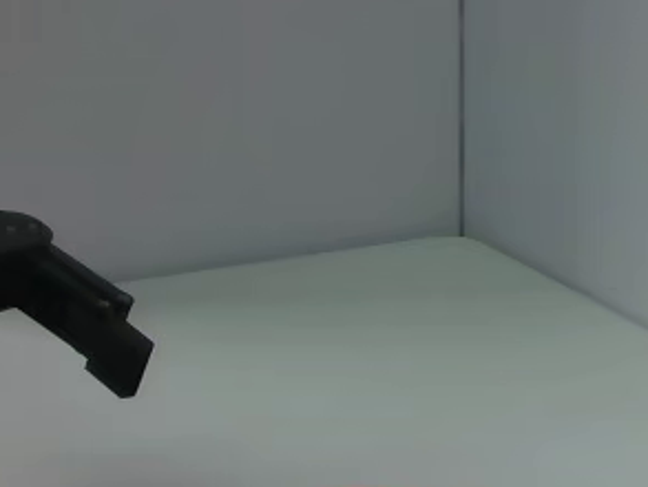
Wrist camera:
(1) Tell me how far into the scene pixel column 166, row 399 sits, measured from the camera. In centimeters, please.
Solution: 69.9 cm
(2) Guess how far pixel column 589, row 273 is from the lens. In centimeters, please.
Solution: 82.0 cm
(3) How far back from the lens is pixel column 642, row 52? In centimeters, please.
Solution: 73.3 cm
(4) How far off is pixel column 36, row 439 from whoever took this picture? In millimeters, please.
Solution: 659 mm
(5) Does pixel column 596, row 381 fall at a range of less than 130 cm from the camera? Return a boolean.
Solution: true
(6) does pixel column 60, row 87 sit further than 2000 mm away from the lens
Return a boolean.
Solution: false
